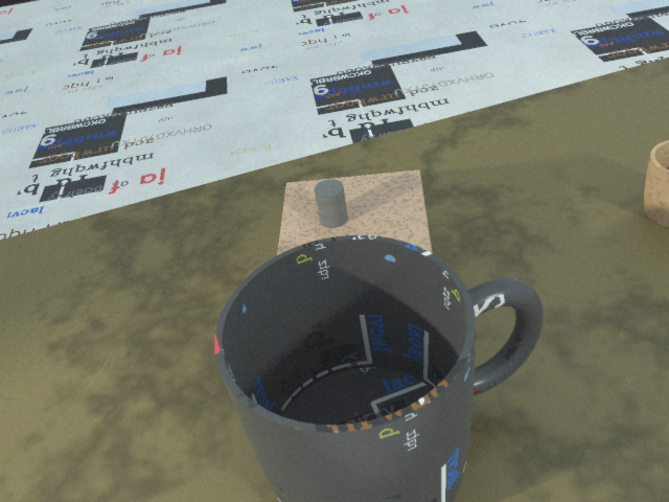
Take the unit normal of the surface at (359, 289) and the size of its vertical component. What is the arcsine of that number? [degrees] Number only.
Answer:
1
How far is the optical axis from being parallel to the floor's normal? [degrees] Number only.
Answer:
49
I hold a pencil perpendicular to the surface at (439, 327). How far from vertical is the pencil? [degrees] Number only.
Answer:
89
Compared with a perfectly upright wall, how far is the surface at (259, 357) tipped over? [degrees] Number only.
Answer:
1
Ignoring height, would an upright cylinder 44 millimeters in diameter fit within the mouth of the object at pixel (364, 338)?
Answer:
Yes
